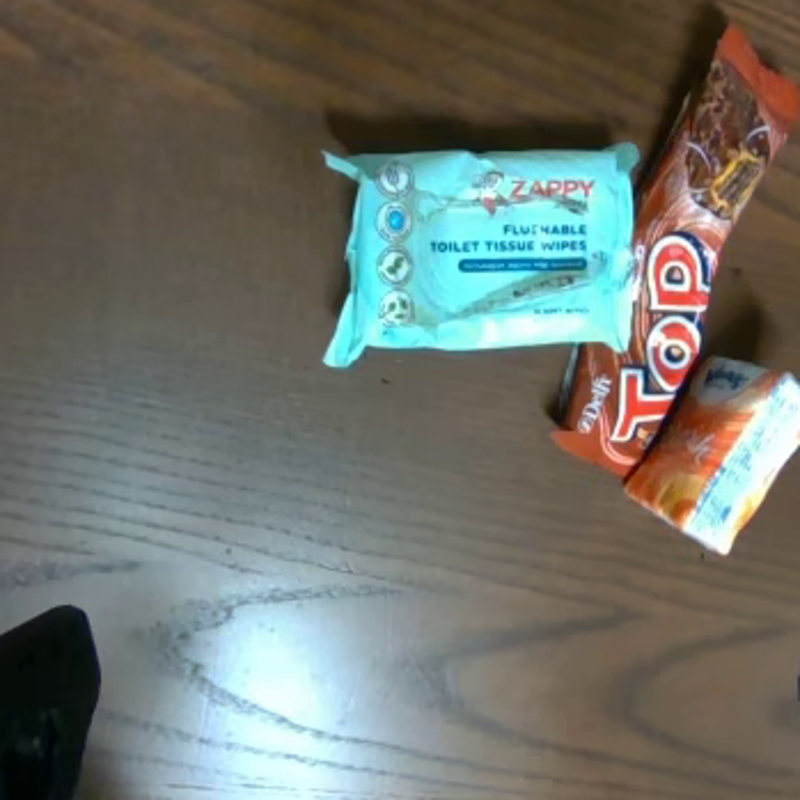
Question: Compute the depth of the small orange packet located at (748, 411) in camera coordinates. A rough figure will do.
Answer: 285 mm

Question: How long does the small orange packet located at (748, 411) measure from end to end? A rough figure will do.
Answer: 71 mm

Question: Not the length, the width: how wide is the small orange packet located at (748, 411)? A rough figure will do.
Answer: 46 mm

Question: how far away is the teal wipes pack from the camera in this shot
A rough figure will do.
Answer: 274 mm

